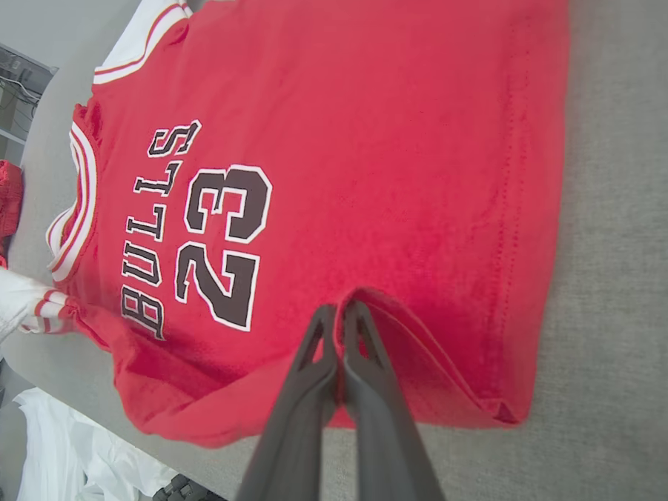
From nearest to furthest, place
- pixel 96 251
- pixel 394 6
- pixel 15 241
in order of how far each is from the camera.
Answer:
pixel 394 6
pixel 96 251
pixel 15 241

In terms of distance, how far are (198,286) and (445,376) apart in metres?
0.144

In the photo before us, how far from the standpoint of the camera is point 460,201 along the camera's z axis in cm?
13.3

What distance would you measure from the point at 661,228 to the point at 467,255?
0.057m

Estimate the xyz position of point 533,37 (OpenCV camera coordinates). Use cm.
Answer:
(7.2, -7.7, 13.1)

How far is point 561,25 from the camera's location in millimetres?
133

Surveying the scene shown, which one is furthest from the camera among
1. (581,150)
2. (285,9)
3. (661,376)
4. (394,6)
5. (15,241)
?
(15,241)

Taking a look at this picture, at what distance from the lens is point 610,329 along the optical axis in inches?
4.38

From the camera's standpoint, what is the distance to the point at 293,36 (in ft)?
0.651

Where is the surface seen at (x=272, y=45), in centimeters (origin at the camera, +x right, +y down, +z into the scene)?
(-3.6, -11.6, 20.7)

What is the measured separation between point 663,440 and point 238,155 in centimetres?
20.8

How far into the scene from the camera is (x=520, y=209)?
0.405 feet

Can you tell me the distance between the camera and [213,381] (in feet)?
0.636

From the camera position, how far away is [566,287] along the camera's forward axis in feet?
0.389

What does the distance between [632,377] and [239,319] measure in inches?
6.27

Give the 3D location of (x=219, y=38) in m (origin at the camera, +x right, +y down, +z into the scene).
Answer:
(-0.077, -0.140, 0.240)

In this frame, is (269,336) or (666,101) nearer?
(666,101)

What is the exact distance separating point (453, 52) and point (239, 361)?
0.560 feet

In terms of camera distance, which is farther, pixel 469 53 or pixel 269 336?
pixel 269 336

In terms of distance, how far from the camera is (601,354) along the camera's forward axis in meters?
0.112

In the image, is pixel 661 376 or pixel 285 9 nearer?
pixel 661 376

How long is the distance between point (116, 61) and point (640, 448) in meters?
0.451

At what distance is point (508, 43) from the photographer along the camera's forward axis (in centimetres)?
13.3
